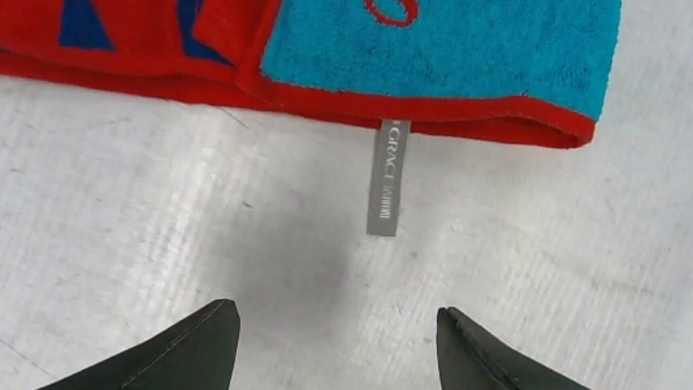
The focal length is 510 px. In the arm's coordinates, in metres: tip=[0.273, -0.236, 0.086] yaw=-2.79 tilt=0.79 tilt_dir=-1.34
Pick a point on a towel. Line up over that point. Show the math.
Towel: at (319, 30)
Going straight down, the gripper lands at: (322, 280)
Gap right in the picture ≈ -0.002 m
Gap up in the picture ≈ 0.099 m
Picture right, in the arm's axes = (cos(yaw), sin(yaw)) = (cos(-2.79), sin(-2.79)) = (-0.939, -0.344)
Picture up, in the arm's axes = (-sin(yaw), cos(yaw)) = (0.344, -0.939)
Move = gap right × picture right + gap up × picture up = -0.002 × (-0.939, -0.344) + 0.099 × (0.344, -0.939) = (0.036, -0.092) m
Target = tip + move = (0.273, -0.236) + (0.036, -0.092) = (0.309, -0.328) m
Length of the move = √(0.036² + (-0.092)²) = 0.099 m
Lined up before moving (within 0.02 m)? 0.099 ≥ 0.02, so no
